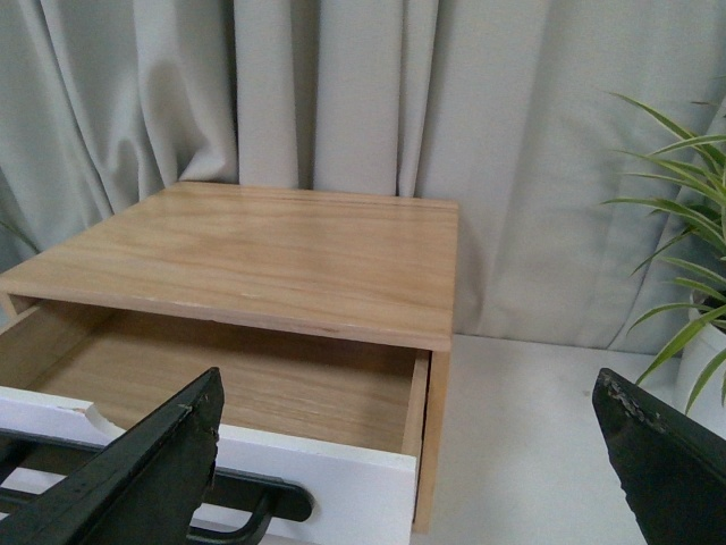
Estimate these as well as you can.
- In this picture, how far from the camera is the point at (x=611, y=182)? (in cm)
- Looks like 49.7 centimetres.
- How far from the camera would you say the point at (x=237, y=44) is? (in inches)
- I'd estimate 18.6 inches.
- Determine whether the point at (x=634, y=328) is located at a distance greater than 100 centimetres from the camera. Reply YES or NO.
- NO
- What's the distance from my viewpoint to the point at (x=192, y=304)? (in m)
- The camera is 0.317 metres from the point at (x=192, y=304).
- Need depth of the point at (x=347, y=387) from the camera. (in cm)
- The point at (x=347, y=387) sits about 36.2 centimetres away.
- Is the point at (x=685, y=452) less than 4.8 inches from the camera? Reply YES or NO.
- YES
